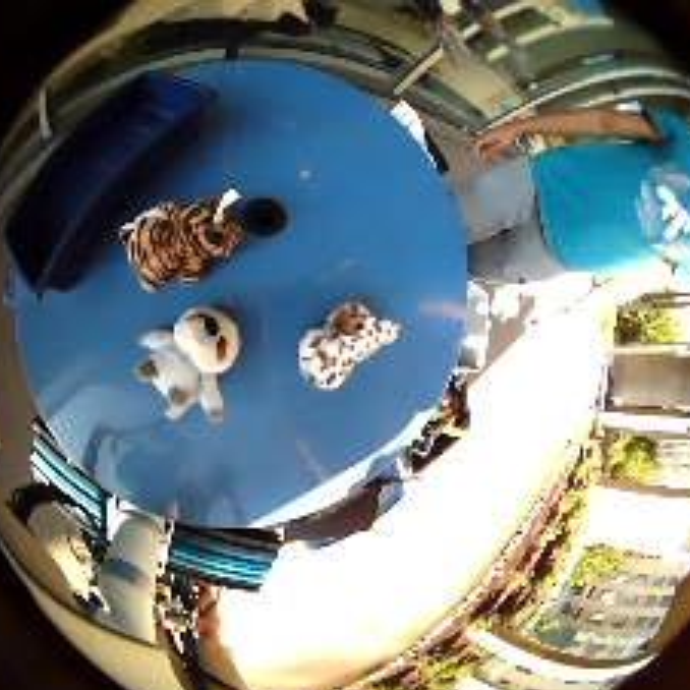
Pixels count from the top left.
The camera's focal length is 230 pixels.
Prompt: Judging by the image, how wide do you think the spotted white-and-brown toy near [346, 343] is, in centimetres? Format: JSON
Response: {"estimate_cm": 9.0}

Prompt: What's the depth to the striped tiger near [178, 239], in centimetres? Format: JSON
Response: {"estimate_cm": 22.4}

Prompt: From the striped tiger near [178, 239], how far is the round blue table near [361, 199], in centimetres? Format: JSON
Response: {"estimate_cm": 35.3}

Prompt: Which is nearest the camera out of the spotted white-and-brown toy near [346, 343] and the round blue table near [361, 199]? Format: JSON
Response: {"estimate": "spotted white-and-brown toy"}

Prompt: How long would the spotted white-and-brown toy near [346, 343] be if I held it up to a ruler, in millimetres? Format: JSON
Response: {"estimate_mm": 135}

